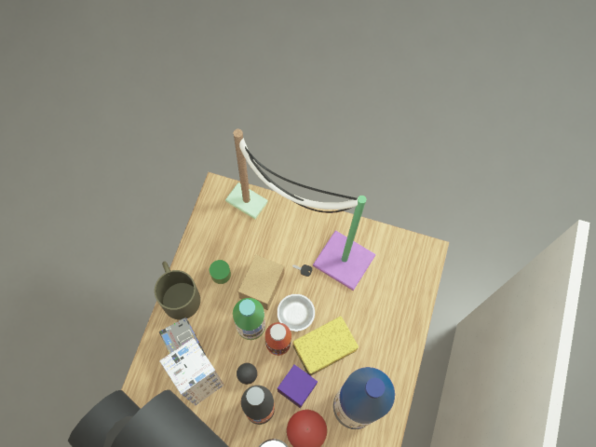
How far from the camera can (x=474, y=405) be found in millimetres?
1539

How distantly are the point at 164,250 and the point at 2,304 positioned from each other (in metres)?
0.527

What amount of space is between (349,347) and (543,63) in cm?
158.8

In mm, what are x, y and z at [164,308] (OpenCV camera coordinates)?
(-269, 172, 1294)

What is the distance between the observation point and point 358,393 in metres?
1.049

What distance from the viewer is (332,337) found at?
51.76 inches

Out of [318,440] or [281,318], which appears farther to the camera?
[281,318]

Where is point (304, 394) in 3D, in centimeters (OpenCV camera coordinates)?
(1.4, 33.4, 125.6)

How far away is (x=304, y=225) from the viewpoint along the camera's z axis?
4.744ft

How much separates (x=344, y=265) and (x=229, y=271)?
248mm

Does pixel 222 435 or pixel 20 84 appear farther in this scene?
pixel 20 84

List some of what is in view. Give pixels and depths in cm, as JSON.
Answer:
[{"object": "cylinder", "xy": [220, 272], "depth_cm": 136.4}, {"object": "bowl", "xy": [296, 312], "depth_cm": 136.9}, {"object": "bottle", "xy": [277, 338], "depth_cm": 124.0}]

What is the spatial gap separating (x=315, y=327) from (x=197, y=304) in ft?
0.827

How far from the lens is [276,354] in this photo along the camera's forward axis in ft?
4.356

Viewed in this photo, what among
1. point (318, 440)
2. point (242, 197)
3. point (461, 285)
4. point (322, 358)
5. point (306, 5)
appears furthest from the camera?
point (306, 5)

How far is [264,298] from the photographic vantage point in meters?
1.323

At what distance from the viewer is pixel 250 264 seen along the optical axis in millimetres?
1350

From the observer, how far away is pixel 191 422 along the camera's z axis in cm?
82.3
